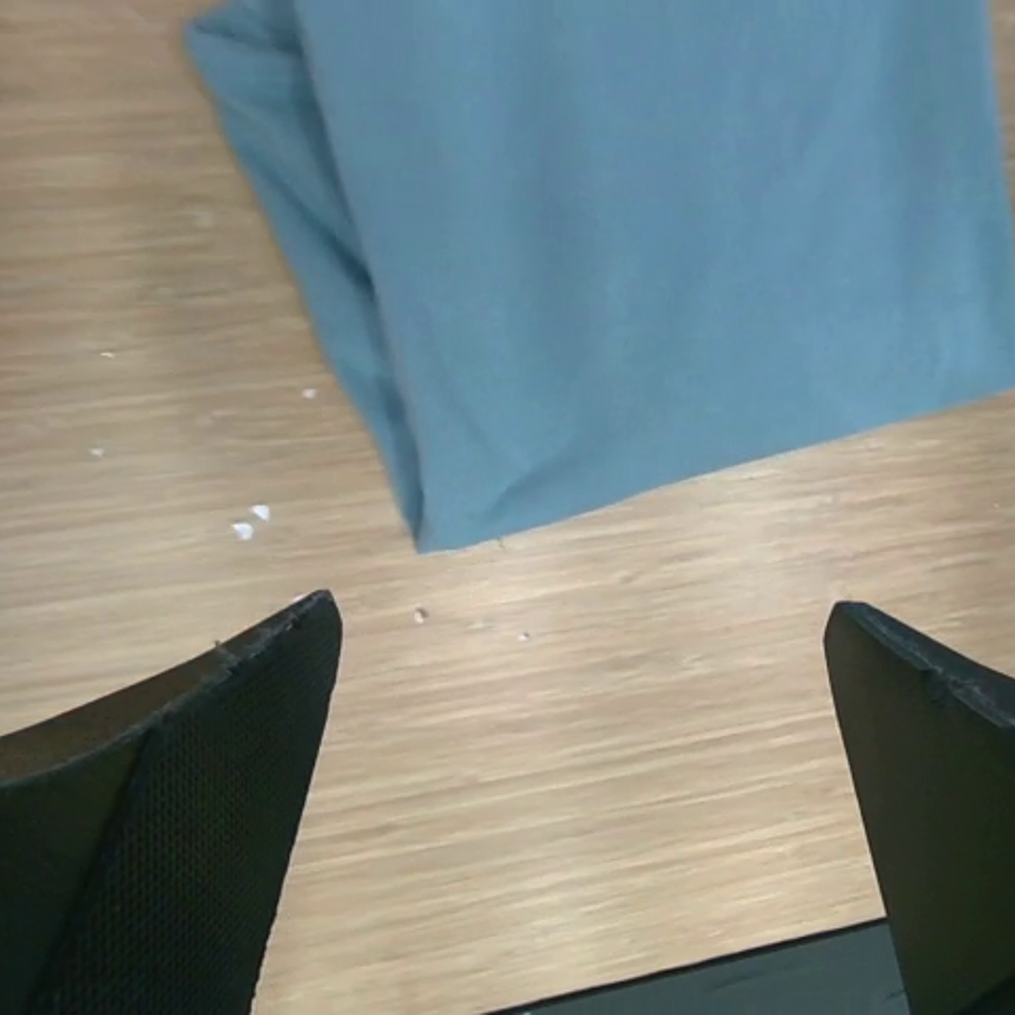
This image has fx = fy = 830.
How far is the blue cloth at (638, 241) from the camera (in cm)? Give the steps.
Real span ≈ 29.4 cm
Edge pixels: (298, 279), (1006, 200)
Span in the image = √((1006 - 298)² + (279 - 200)²) = 712 px
Depth = focal length × real span / span in the image = 830 × 29.4 / 712 = 34.3 cm
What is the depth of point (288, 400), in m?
0.322
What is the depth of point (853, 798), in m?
0.424
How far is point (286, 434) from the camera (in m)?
0.325
